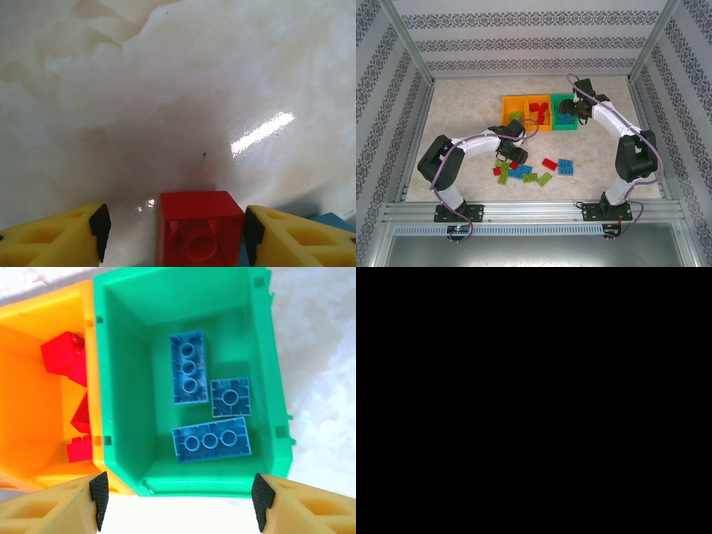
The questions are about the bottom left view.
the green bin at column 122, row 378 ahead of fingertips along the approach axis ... 9.5 centimeters
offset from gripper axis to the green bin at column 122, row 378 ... left: 4.4 centimeters, up: 1.5 centimeters
